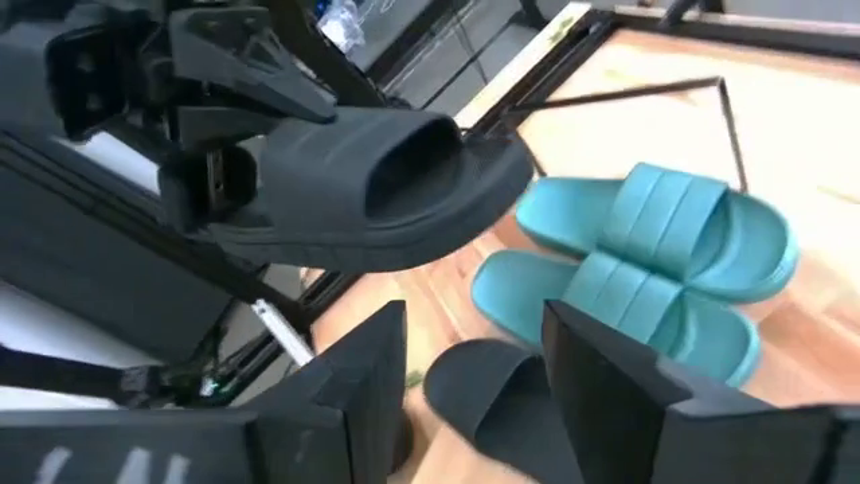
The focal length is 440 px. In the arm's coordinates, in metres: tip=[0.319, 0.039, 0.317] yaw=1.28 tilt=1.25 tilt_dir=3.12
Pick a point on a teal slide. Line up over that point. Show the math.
Teal slide: at (667, 219)
Going straight down, the gripper lands: below the picture
Gap right in the picture ≈ 0.050 m
Gap up in the picture ≈ 0.199 m
Picture right, in the arm's axes = (cos(yaw), sin(yaw)) = (cos(1.28), sin(1.28)) = (0.287, 0.958)
Picture up, in the arm's axes = (-sin(yaw), cos(yaw)) = (-0.958, 0.287)
Move = gap right × picture right + gap up × picture up = 0.050 × (0.287, 0.958) + 0.199 × (-0.958, 0.287) = (-0.176, 0.105) m
Target = tip + move = (0.319, 0.039) + (-0.176, 0.105) = (0.143, 0.144) m
Length of the move = √((-0.176)² + 0.105²) = 0.205 m
Lined up before moving (within 0.02 m)? 0.205 ≥ 0.02, so no
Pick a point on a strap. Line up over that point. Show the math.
Strap: at (622, 295)
Going straight down, the gripper lands: below the picture
Gap right in the picture ≈ -0.003 m
Gap up in the picture ≈ 0.147 m
Picture right, in the arm's axes = (cos(yaw), sin(yaw)) = (cos(1.28), sin(1.28)) = (0.287, 0.958)
Picture up, in the arm's axes = (-sin(yaw), cos(yaw)) = (-0.958, 0.287)
Move = gap right × picture right + gap up × picture up = -0.003 × (0.287, 0.958) + 0.147 × (-0.958, 0.287) = (-0.142, 0.039) m
Target = tip + move = (0.319, 0.039) + (-0.142, 0.039) = (0.177, 0.078) m
Length of the move = √((-0.142)² + 0.039²) = 0.147 m
Lined up before moving (within 0.02 m)? 0.147 ≥ 0.02, so no
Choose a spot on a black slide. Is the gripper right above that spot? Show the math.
Black slide: at (485, 381)
Going straight down, the gripper lands: below the picture
Gap right in the picture ≈ -0.131 m
Gap up in the picture ≈ 0.115 m
Picture right, in the arm's axes = (cos(yaw), sin(yaw)) = (cos(1.28), sin(1.28)) = (0.287, 0.958)
Picture up, in the arm's axes = (-sin(yaw), cos(yaw)) = (-0.958, 0.287)
Move = gap right × picture right + gap up × picture up = -0.131 × (0.287, 0.958) + 0.115 × (-0.958, 0.287) = (-0.148, -0.092) m
Target = tip + move = (0.319, 0.039) + (-0.148, -0.092) = (0.171, -0.053) m
Length of the move = √((-0.148)² + (-0.092)²) = 0.174 m
Lined up (within 0.02 m)? 0.174 ≥ 0.02, so no
